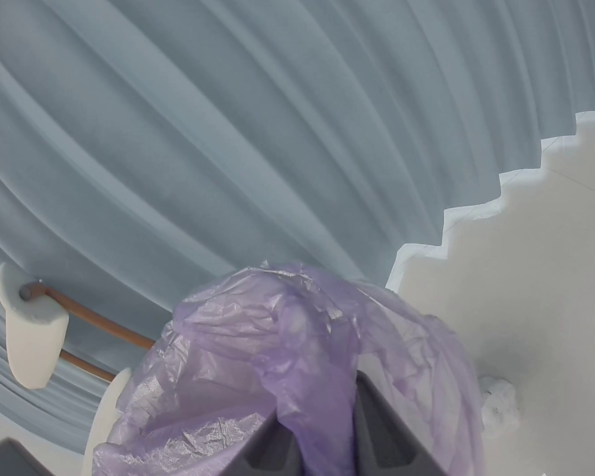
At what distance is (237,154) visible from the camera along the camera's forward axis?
37.7cm

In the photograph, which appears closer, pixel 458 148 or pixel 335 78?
pixel 335 78

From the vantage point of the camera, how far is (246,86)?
351mm

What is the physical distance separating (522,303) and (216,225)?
668 mm

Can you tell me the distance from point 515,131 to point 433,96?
235mm

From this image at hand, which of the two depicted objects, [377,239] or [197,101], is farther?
[377,239]

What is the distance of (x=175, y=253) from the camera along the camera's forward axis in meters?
0.551

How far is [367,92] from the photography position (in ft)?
1.078

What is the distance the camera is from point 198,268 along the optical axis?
1.907 ft

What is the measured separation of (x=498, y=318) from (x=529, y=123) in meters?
0.457

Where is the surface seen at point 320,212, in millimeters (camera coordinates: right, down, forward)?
(45, -50, 452)

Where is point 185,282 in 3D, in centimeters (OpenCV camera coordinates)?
(-28.6, 10.7, 56.1)

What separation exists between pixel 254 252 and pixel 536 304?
0.628 metres

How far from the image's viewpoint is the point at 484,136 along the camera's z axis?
391 mm

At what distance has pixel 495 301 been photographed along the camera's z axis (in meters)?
0.379

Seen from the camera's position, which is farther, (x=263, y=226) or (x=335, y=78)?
(x=263, y=226)

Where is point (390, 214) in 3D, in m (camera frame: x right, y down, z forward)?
(0.240, -0.063, 0.572)

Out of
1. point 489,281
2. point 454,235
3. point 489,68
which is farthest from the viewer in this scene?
point 454,235

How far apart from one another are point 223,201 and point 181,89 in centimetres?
23.3

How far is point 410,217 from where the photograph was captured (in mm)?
542

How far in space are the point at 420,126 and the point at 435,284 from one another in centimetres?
38.3

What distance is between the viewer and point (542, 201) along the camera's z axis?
0.400 metres

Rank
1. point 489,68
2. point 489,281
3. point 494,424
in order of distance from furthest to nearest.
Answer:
point 489,281
point 489,68
point 494,424
